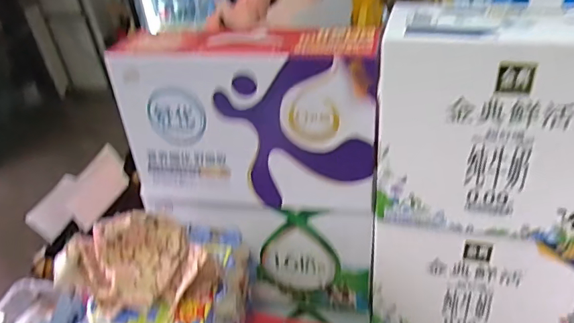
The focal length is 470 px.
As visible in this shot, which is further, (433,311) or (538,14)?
(433,311)

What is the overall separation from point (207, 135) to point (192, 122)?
0.98 inches

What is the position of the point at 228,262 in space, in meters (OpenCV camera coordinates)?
(-0.075, 0.131, 0.609)

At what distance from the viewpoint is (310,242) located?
67.4 centimetres

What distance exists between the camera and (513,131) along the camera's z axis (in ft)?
1.615

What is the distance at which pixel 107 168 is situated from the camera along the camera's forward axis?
0.960m

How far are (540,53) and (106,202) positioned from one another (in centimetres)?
81.3

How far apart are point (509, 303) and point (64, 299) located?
681mm

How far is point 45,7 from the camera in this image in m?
2.200

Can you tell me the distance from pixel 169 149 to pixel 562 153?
0.461 m

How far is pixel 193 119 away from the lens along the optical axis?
1.913 feet

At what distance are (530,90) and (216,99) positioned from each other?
339 mm

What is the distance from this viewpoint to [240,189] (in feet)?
2.059

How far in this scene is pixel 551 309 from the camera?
620mm

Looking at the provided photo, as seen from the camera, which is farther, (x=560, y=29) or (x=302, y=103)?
(x=302, y=103)

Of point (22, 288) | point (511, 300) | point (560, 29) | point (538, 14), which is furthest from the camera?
point (22, 288)

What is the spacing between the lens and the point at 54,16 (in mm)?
2224

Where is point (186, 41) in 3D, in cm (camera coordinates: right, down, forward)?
(-12.5, -14.8, 57.9)

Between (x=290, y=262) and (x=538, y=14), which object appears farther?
(x=290, y=262)

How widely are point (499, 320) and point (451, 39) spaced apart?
16.47 inches

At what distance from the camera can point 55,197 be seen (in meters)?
0.968

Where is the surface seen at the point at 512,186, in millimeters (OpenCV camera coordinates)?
(255, 28, 528)

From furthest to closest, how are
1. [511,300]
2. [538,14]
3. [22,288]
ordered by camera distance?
[22,288]
[511,300]
[538,14]
